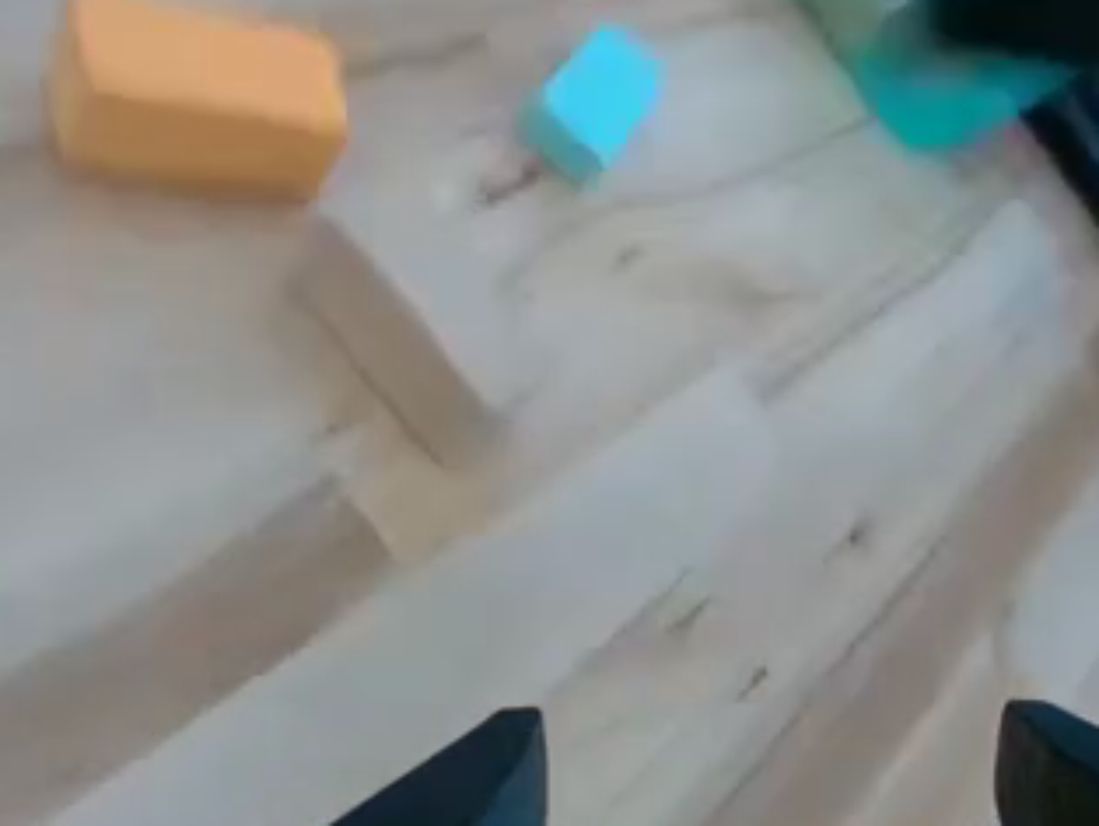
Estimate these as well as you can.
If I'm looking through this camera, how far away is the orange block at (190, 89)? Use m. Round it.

0.25

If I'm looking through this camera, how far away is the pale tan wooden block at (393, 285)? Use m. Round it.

0.28

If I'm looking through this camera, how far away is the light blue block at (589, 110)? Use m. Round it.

0.36

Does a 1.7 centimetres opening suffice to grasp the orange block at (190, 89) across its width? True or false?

False.

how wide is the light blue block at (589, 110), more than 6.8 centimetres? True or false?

False.

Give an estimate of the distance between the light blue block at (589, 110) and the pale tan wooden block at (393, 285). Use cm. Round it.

12

